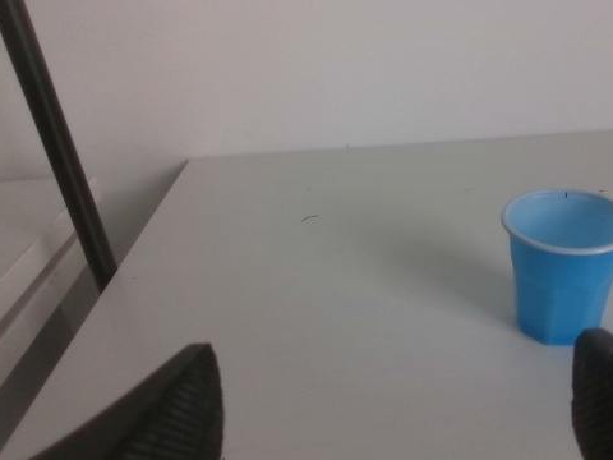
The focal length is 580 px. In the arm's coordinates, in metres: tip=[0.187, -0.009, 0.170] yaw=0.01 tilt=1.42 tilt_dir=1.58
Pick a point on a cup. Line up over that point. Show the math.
Cup: at (568, 265)
Where the gripper would land: below the image
Offset right in the image ≈ 0.097 m
Offset up in the image ≈ 0.179 m
Image right, in the arm's axes = (cos(yaw), sin(yaw)) = (cos(0.01), sin(0.01)) = (1.000, 0.010)
Image up, in the arm's axes = (-sin(yaw), cos(yaw)) = (-0.010, 1.000)
Move = offset right × image right + offset up × image up = 0.097 × (1.000, 0.010) + 0.179 × (-0.010, 1.000) = (0.095, 0.180) m
Goal = tip + move = (0.187, -0.009) + (0.095, 0.180) = (0.282, 0.171) m
Distance to move = √(0.095² + 0.180²) = 0.204 m
Lined up already (within 0.02 m)? 0.204 ≥ 0.02, so no
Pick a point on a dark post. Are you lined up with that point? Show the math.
Dark post: at (54, 141)
Where the gripper would land: below the image
Offset right in the image ≈ -0.245 m
Offset up in the image ≈ 0.313 m
Image right, in the arm's axes = (cos(yaw), sin(yaw)) = (cos(0.01), sin(0.01)) = (1.000, 0.010)
Image up, in the arm's axes = (-sin(yaw), cos(yaw)) = (-0.010, 1.000)
Move = offset right × image right + offset up × image up = -0.245 × (1.000, 0.010) + 0.313 × (-0.010, 1.000) = (-0.248, 0.311) m
Goal = tip + move = (0.187, -0.009) + (-0.248, 0.311) = (-0.061, 0.302) m
Distance to move = √((-0.248)² + 0.311²) = 0.398 m
Lined up (within 0.02 m)? 0.398 ≥ 0.02, so no
